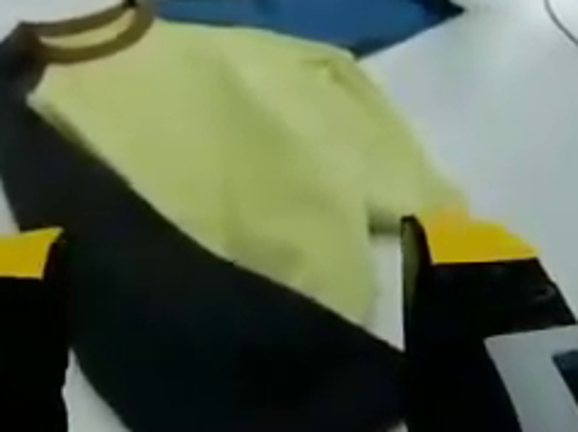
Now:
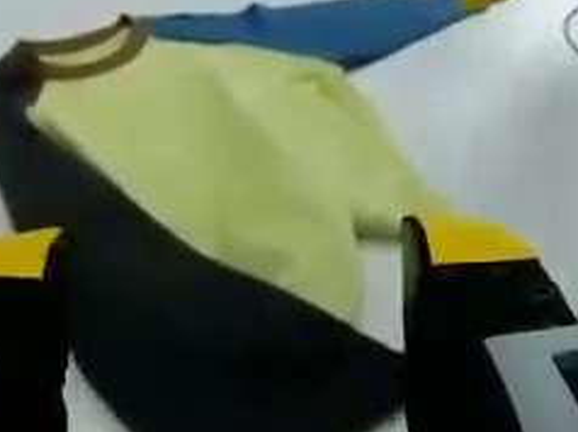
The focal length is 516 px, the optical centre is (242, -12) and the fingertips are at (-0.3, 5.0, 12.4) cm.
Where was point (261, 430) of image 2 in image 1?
out of view
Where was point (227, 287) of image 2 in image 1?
[236, 286]
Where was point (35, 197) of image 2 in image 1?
[36, 187]
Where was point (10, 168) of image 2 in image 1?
[11, 157]
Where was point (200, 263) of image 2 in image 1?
[210, 261]
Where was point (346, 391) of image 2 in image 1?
[349, 392]
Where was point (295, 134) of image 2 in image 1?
[306, 123]
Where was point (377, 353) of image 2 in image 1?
[387, 354]
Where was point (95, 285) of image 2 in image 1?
[98, 281]
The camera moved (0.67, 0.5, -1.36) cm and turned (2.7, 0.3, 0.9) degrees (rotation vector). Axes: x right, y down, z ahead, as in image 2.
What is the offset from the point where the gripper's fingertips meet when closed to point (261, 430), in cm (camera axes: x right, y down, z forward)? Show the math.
Same point in image 1: out of view, so can't triangulate
Depth ≈ 16.0 cm
Right of the camera ≈ 0.8 cm
Down from the camera ≈ 18.9 cm
Offset = (right, down, depth) - fingertips = (0.8, 18.9, 16.0) - (-0.3, 5.0, 12.4) = (1.1, 13.9, 3.6) cm
Between the fingers? no
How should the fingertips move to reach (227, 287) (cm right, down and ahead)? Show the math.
Same point in image 1: (236, 286)
Lens distortion: noticeable, but triangulation still works here
Corrected for the turn = (236, 286) rotated by (-2.7, -0.3, -0.9) degrees = (238, 319)
Parallax in y = 319 - 287 = 32 px
Pixels from centre = 319 - (-12) = 331 px
Depth = (focal length · move down - pixels from centre · move ahead) / parallax = (516 · 0.5 - 331 · (-1.36)) / 32 = (258 - (-450.16)) / 32 = 708.16 / 32 = 22.1 cm
Right of the camera ≈ -0.7 cm
Down from the camera ≈ 14.5 cm
Offset = (right, down, depth) - fingertips = (-0.7, 14.5, 22.1) - (-0.3, 5.0, 12.4) = (-0.4, 9.5, 9.7) cm
Between the fingers? no
